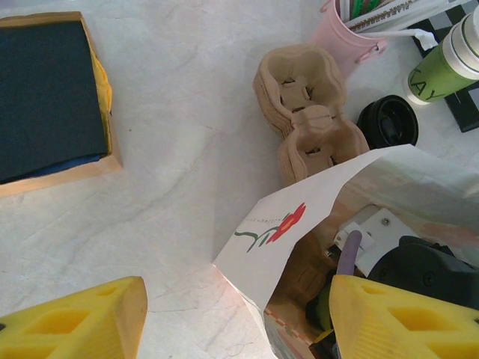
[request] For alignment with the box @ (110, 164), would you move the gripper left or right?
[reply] Pretty sure it's left.
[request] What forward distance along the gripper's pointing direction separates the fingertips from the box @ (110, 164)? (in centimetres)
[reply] About 27.0 cm, forward only.
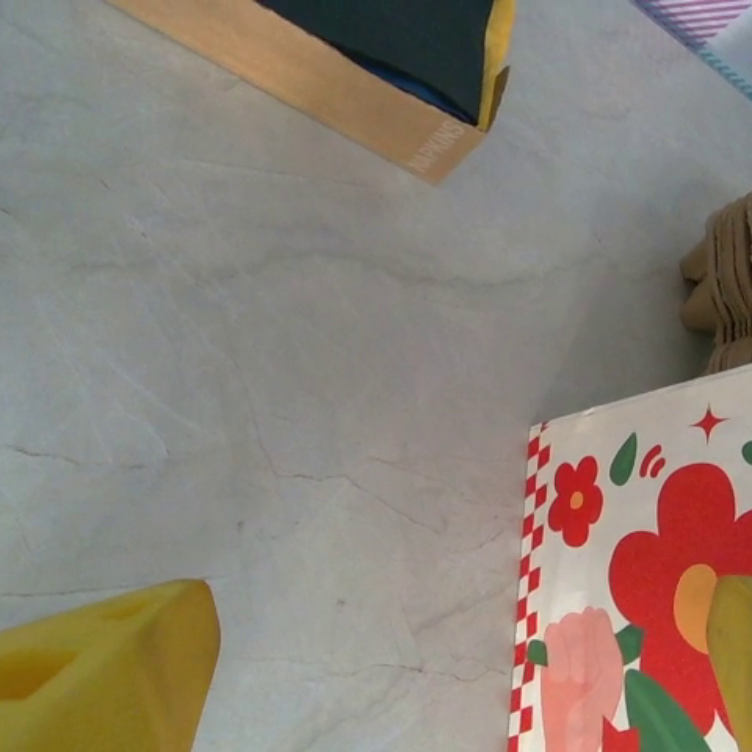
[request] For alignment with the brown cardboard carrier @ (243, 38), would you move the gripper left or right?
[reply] Pretty sure it's left.
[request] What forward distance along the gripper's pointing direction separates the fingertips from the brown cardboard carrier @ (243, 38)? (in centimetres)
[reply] About 27.2 cm, forward only.
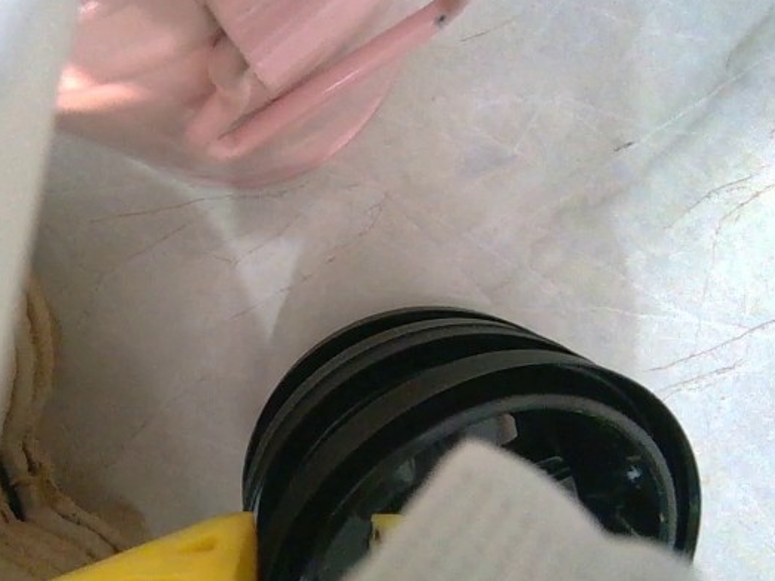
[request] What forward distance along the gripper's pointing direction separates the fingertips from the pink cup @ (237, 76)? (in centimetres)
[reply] About 0.7 cm, forward only.
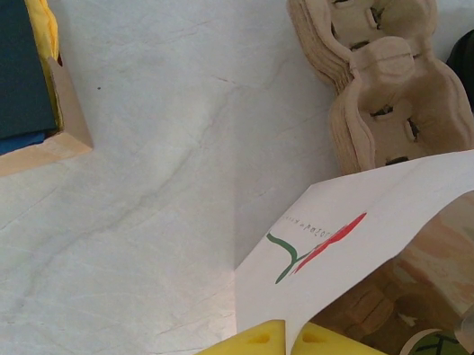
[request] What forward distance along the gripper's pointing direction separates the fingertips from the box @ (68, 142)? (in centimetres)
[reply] About 20.2 cm, forward only.
